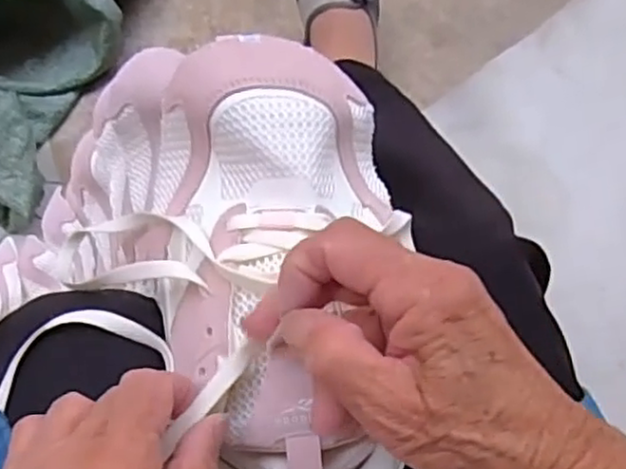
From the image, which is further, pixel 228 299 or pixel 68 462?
pixel 228 299

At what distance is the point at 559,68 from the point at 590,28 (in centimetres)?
6.3

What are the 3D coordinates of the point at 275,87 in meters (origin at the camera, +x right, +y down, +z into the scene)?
(-0.017, -0.065, 0.314)

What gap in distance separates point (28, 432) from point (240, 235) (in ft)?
0.401

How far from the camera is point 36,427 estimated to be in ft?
0.843

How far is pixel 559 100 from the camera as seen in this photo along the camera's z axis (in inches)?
30.76

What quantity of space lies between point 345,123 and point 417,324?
0.135m

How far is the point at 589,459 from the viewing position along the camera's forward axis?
21.8 centimetres

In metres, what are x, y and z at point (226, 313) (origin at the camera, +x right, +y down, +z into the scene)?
(-0.038, 0.035, 0.296)

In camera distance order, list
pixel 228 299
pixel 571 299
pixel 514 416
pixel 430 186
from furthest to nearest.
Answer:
1. pixel 571 299
2. pixel 430 186
3. pixel 228 299
4. pixel 514 416

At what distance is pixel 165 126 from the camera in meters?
0.340

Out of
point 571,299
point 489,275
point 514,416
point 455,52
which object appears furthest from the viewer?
point 455,52

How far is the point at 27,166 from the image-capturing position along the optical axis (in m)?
0.651

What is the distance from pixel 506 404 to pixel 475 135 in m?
0.580

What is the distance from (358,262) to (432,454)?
69mm

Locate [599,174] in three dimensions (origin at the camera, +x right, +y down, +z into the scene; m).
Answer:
(0.309, -0.062, 0.764)

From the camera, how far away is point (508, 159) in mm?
761

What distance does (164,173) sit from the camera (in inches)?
13.82

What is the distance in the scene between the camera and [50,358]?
30.5 centimetres

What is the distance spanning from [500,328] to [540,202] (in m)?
0.557

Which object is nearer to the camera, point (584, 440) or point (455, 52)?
point (584, 440)

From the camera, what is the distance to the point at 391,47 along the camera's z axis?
2.638 feet

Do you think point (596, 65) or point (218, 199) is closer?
point (218, 199)
